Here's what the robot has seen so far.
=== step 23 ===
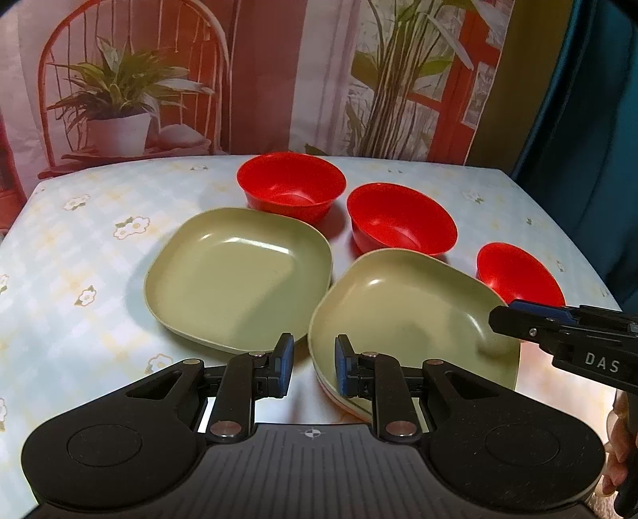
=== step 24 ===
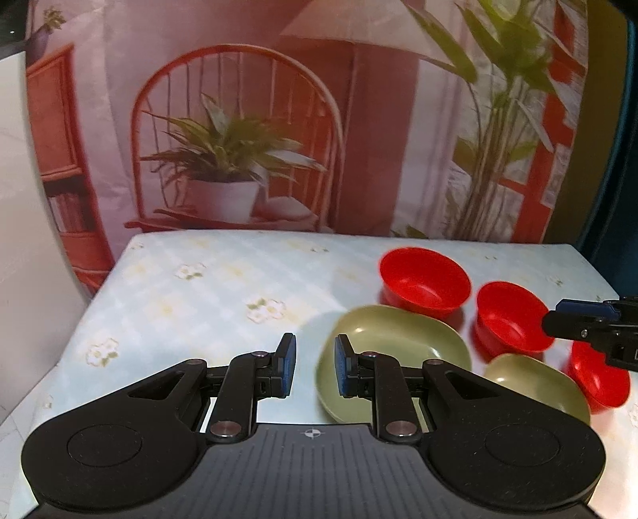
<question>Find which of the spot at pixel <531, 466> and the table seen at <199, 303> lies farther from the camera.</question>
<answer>The table seen at <199, 303>.</answer>
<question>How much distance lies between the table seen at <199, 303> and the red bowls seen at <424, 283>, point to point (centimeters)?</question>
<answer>29.2 cm.</answer>
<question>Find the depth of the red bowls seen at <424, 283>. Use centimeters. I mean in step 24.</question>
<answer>38.0 cm.</answer>
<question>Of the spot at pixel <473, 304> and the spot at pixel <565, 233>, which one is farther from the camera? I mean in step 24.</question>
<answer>The spot at pixel <565, 233>.</answer>
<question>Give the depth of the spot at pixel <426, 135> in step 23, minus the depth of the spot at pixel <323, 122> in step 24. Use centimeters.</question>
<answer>7.0 cm.</answer>
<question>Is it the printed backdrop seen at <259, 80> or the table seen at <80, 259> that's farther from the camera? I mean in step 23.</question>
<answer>The printed backdrop.</answer>
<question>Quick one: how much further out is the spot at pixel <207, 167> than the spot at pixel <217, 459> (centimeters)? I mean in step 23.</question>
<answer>35.5 cm.</answer>
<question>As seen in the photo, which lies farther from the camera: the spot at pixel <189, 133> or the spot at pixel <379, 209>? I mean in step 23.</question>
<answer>The spot at pixel <189, 133>.</answer>
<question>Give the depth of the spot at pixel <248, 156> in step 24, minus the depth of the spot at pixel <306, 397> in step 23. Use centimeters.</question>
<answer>29.4 cm.</answer>
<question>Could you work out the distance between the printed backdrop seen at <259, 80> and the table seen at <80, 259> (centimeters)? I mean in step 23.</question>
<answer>39.1 cm.</answer>
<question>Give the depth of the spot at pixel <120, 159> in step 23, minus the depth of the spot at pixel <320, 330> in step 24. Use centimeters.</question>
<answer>13.5 cm.</answer>
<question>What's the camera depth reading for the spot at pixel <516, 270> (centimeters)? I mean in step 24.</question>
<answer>44.2 cm.</answer>
